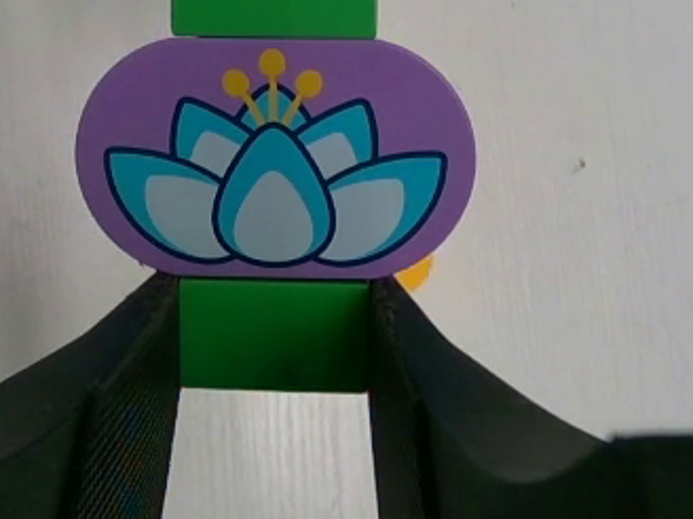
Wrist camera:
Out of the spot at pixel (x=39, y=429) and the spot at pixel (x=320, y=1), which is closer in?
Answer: The spot at pixel (x=39, y=429) is in front.
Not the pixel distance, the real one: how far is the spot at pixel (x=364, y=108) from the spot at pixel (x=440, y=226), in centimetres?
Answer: Roughly 2.2 cm.
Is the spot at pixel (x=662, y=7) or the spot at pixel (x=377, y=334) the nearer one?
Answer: The closer one is the spot at pixel (x=377, y=334).
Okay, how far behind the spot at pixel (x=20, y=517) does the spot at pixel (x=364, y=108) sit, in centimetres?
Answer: Roughly 6.3 cm farther from the camera.
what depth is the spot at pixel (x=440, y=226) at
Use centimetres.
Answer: About 13.2 cm from the camera.
